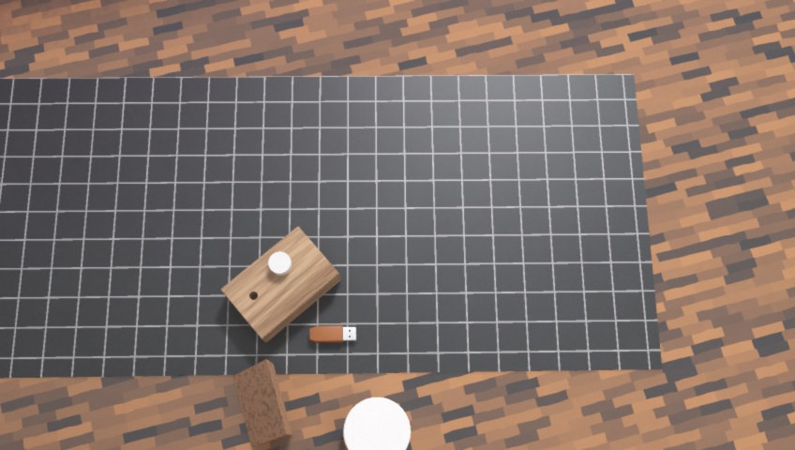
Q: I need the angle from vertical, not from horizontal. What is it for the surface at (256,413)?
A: 40°
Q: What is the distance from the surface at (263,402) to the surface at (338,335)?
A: 3.5 inches
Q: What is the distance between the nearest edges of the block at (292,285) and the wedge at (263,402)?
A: 0.8 inches
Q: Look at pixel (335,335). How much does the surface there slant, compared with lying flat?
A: 1°
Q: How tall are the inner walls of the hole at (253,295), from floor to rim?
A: 0.4 inches
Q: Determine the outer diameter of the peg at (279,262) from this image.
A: 0.8 inches
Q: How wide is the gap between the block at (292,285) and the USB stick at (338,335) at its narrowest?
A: 0.7 inches
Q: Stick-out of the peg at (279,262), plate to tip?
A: 0.4 inches
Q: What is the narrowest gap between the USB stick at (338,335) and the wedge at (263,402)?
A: 1.6 inches
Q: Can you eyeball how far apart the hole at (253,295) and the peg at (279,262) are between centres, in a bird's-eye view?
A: 1.4 inches
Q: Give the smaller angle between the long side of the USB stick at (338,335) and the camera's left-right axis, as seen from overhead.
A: 1°
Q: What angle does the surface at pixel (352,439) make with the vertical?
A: 90°
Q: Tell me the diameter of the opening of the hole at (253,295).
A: 0.3 inches
